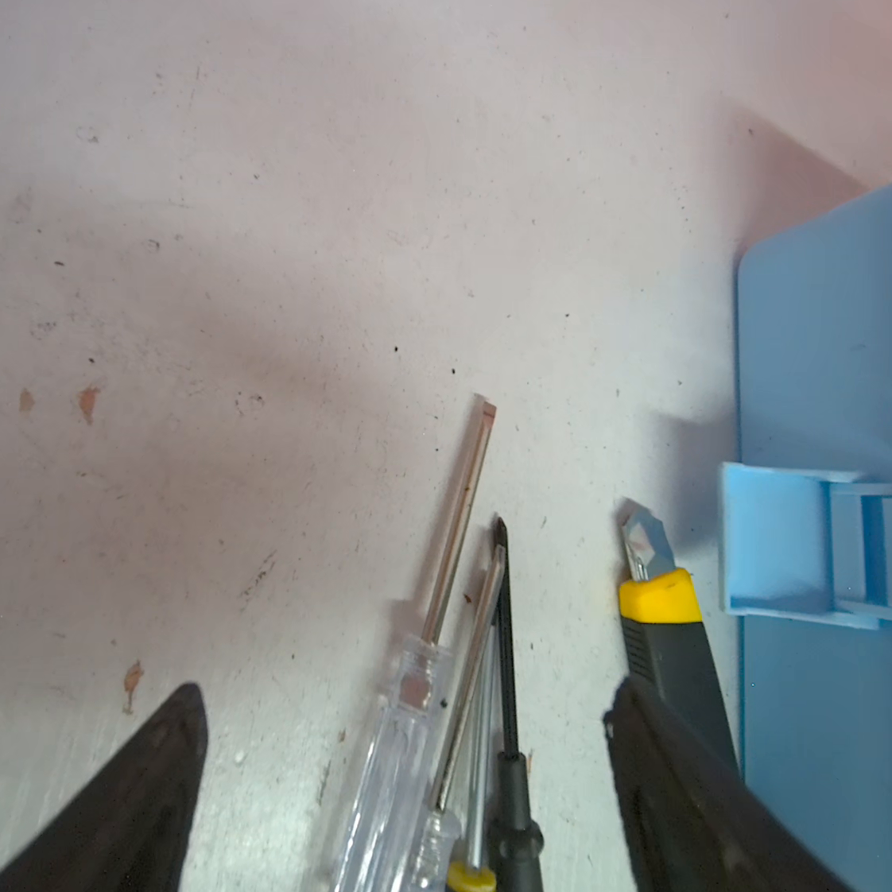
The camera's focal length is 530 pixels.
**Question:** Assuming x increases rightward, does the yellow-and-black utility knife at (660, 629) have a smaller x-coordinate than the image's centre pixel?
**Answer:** no

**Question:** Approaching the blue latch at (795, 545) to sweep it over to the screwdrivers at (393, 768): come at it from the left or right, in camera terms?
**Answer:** right

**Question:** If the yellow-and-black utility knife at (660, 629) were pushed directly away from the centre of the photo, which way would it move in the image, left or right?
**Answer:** right

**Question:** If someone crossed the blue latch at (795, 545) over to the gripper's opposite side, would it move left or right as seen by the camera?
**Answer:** left

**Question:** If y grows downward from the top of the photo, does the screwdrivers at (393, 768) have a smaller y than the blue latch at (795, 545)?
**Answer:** no

